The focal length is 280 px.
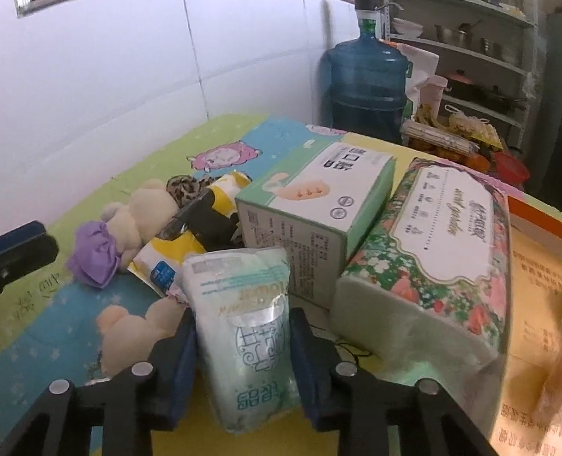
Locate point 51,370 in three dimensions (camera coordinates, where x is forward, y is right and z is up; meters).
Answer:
(0.128, -0.154, -0.098)

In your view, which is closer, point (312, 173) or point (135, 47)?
point (312, 173)

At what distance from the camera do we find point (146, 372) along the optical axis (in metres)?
0.068

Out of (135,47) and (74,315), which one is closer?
(74,315)

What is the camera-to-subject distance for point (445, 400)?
0.196 feet

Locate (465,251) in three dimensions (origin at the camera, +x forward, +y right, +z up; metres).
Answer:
(0.117, 0.091, -0.010)

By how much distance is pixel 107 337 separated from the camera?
0.114m

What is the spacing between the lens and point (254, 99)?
0.578 metres

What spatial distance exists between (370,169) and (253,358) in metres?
0.118

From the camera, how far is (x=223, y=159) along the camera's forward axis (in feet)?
1.076

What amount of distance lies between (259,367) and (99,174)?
35.2 centimetres

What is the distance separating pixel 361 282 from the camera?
0.115 m

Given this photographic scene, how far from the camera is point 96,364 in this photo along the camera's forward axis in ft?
0.449

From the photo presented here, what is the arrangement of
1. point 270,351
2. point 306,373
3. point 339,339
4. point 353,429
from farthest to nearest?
point 339,339
point 270,351
point 306,373
point 353,429

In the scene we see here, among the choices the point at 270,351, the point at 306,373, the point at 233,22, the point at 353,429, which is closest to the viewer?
the point at 353,429

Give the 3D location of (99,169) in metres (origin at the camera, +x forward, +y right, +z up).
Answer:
(0.322, -0.243, 0.083)

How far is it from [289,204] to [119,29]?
0.360 meters

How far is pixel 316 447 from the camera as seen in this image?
0.105 m

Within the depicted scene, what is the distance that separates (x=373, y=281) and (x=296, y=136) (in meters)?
0.291

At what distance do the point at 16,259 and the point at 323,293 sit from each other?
0.176 meters

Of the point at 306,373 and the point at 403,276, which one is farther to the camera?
the point at 403,276

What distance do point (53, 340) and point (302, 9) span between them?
0.872 m

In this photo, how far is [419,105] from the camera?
1091mm
